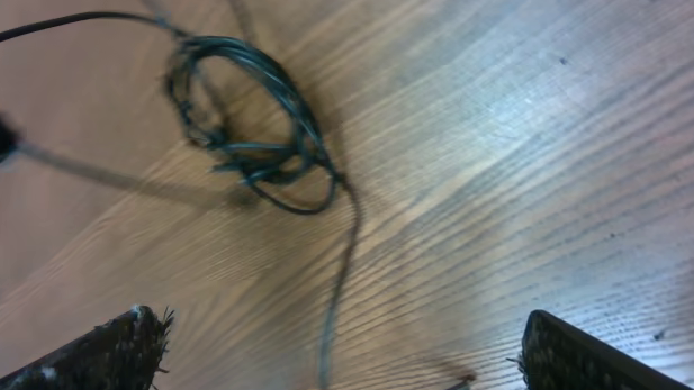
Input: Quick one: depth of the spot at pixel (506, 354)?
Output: roughly 10.2 in
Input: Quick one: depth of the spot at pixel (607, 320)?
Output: roughly 9.0 in
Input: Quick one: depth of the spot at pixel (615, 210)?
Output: roughly 8.6 in
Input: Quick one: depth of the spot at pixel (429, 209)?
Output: roughly 10.8 in
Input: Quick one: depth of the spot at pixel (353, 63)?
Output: roughly 11.4 in
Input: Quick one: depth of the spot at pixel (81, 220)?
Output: roughly 20.0 in
